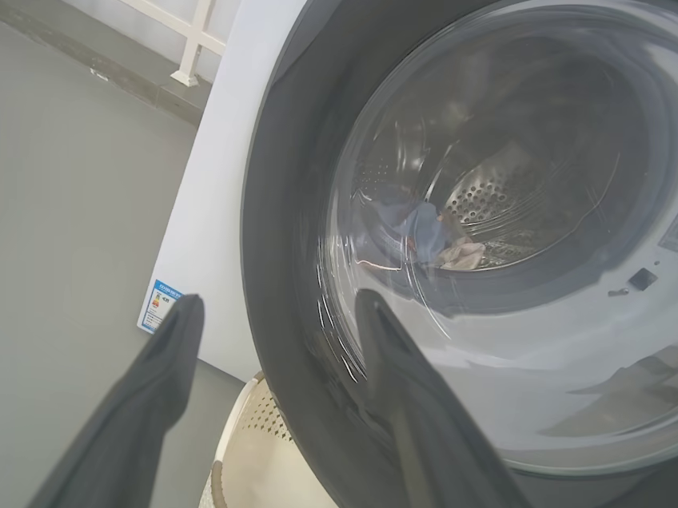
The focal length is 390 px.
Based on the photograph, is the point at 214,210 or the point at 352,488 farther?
the point at 214,210

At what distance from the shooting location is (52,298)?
1.757 feet

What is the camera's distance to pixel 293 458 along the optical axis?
1.893 ft

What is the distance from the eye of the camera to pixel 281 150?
1.184ft

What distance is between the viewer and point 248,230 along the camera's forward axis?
41.1 cm

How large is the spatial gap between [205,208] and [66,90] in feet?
2.65

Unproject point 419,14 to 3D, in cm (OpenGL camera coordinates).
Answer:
(6.3, 18.9, -30.5)

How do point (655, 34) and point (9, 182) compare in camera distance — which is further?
point (9, 182)

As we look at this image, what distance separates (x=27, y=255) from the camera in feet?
1.84

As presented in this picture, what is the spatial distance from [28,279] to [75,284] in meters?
0.07

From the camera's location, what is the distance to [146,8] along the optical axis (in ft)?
2.96

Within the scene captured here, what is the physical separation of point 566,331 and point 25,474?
623 millimetres

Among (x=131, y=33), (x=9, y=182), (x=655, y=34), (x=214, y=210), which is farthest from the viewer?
(x=131, y=33)

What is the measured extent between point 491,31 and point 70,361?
611mm

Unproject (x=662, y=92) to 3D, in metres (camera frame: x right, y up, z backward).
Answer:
(0.266, 0.134, -0.340)

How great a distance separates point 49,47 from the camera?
1.00 meters

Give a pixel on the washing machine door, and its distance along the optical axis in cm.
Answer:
[290, 193], 38.4 cm

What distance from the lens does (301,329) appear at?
1.301ft
